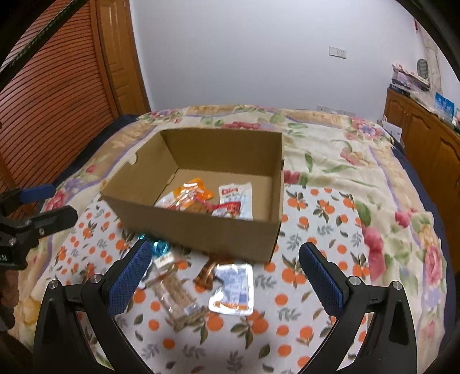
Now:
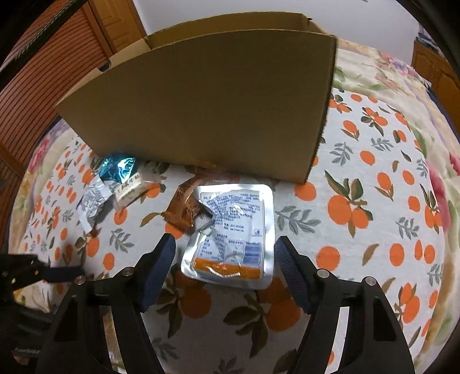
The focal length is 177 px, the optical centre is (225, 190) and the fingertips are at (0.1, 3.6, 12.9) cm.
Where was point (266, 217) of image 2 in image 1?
[249, 281]
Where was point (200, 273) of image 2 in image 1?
[218, 308]
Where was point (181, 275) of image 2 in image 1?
[208, 310]
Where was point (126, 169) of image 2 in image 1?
[160, 248]
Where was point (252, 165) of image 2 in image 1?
[240, 254]
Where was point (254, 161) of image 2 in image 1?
[242, 254]
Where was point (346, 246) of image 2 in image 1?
[291, 294]
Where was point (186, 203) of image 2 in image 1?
[208, 275]
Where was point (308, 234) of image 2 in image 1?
[270, 289]
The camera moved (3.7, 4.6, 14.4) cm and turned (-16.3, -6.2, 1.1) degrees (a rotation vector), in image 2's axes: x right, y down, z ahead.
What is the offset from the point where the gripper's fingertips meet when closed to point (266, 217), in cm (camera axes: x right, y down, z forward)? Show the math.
Same point in image 1: (249, 281)
Lens distortion: too large to triangulate
Depth ≈ 13.9 cm
Right of the camera ≈ 3.4 cm
Down from the camera ≈ 2.1 cm
Offset = (right, down, depth) − fingertips = (3.4, 2.1, 13.9) − (0.1, 3.6, 12.9) = (3.3, -1.5, 1.0) cm
Between the fingers? maybe
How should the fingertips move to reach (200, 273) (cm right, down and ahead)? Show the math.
Same point in image 1: (218, 308)
Lens distortion: large, but it has little effect on this depth
Corrected for the turn = (218, 308) rotated by (16.3, 6.2, -1.1) degrees = (239, 245)
Disparity in x = 239 − 200 = 39 px
Pixels from centre = 239 − 225 = 14 px
Depth = (focal length × move right − pixels from centre × move ahead) / disparity = (177 × 3.7 − 14 × 14.4) / 39 = (654.9 − 201.6) / 39 = 453.3 / 39 = 11.6 cm
Right of the camera ≈ -1.8 cm
Down from the camera ≈ 5.9 cm
Offset = (right, down, depth) − fingertips = (-1.8, 5.9, 11.6) − (0.1, 3.6, 12.9) = (-1.9, 2.3, -1.3) cm
Between the fingers? no
